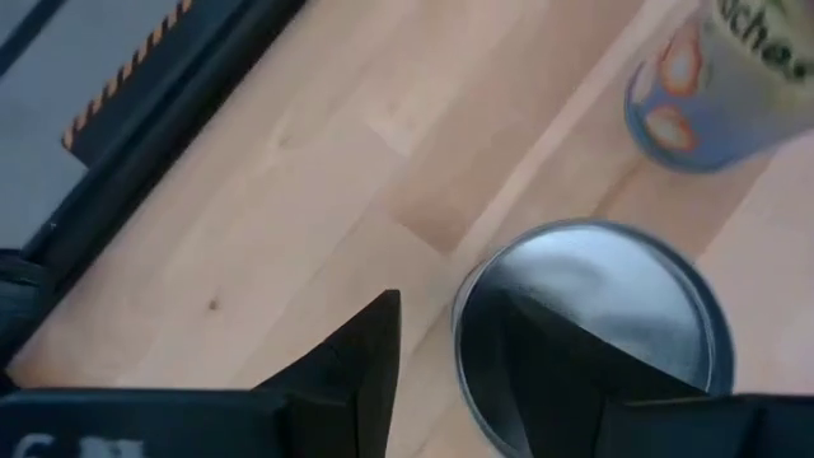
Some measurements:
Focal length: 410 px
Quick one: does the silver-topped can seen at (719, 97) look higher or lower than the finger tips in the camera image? Higher
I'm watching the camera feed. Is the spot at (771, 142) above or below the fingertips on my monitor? Above
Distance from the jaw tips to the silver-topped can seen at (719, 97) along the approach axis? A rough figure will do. ~0.06 m
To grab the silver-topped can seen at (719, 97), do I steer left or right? Right
